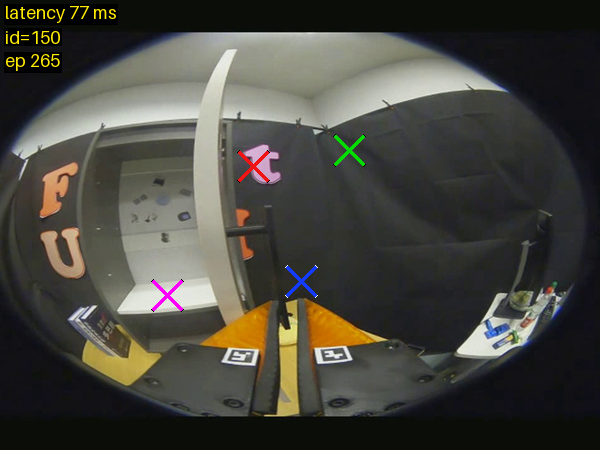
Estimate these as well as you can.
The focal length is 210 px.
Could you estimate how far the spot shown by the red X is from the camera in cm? 104.6cm
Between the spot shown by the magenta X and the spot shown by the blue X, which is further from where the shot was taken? the spot shown by the blue X
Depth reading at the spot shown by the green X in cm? 124.2cm
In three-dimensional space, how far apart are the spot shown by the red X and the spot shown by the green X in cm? 64.3cm
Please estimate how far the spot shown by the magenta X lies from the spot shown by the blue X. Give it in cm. 76.9cm
